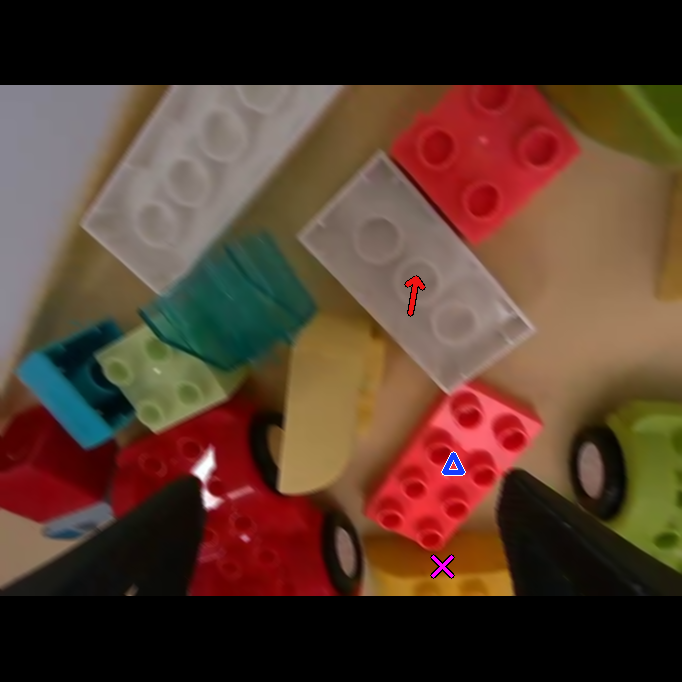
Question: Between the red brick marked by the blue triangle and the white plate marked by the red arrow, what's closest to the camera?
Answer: the white plate

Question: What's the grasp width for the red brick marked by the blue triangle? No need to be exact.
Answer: 3 centimetres

